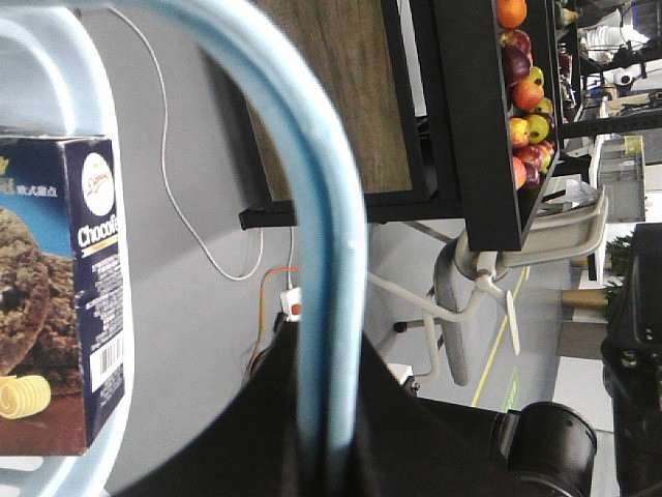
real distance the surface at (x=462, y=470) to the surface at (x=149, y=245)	121 cm
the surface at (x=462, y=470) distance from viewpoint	6 cm
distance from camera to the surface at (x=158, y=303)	121 cm
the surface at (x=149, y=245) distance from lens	120 cm
